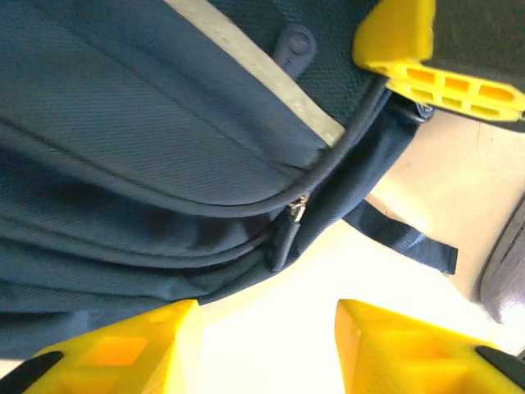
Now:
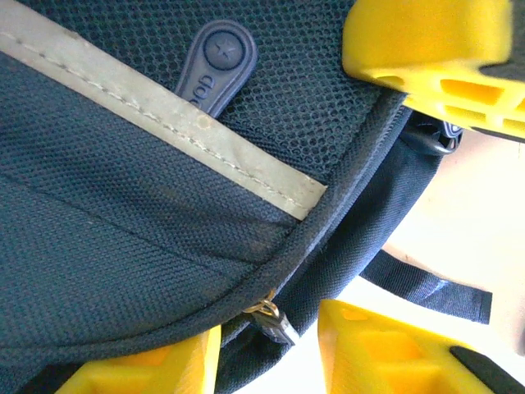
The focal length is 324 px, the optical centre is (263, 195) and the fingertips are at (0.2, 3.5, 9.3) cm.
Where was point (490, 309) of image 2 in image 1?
[456, 261]
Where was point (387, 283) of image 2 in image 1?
[377, 235]
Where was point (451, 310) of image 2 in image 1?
[427, 261]
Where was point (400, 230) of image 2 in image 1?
[383, 185]
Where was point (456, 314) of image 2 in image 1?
[430, 265]
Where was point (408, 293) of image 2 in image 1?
[394, 244]
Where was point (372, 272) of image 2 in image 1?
[361, 222]
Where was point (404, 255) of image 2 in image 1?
[386, 209]
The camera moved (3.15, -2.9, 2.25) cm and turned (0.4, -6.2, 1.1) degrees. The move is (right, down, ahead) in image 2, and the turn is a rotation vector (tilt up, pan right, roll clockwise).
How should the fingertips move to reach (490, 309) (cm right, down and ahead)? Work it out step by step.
Same point in image 1: (456, 261)
Lens distortion: small
Without the rotation = (456, 261) rotated by (-0.4, 6.2, -1.1) degrees = (509, 264)
Shift in y = 264 − 309 = -45 px
Pixels from centre = 264 − 195 = 69 px
Depth = (focal length × move down − pixels from centre × move ahead) ÷ shift = (324 × (-2.9) − 69 × 2.25) ÷ (-45) = (-939.6 − 155.25) ÷ (-45) = -1094.85 ÷ (-45) = 24.3 cm
Right of the camera ≈ 17.3 cm
Down from the camera ≈ 8.7 cm
From the fingertips = (right, down, depth) − fingertips = (17.3, 8.7, 24.3) − (0.2, 3.5, 9.3) = (17.1, 5.2, 15.0) cm
Between the fingers? no
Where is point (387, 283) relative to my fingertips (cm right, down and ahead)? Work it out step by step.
Same point in image 1: (377, 235)
Lens distortion: small
Without the rotation = (377, 235) rotated by (-0.4, 6.2, -1.1) degrees = (419, 237)
Shift in y = 237 − 283 = -46 px
Pixels from centre = 237 − 195 = 42 px
Depth = (focal length × move down − pixels from centre × move ahead) ÷ shift = (324 × (-2.9) − 42 × 2.25) ÷ (-46) = (-939.6 − 94.5) ÷ (-46) = -1034.1 ÷ (-46) = 22.5 cm
Right of the camera ≈ 8.7 cm
Down from the camera ≈ 6.2 cm
From the fingertips = (right, down, depth) − fingertips = (8.7, 6.2, 22.5) − (0.2, 3.5, 9.3) = (8.5, 2.7, 13.2) cm
Between the fingers? no
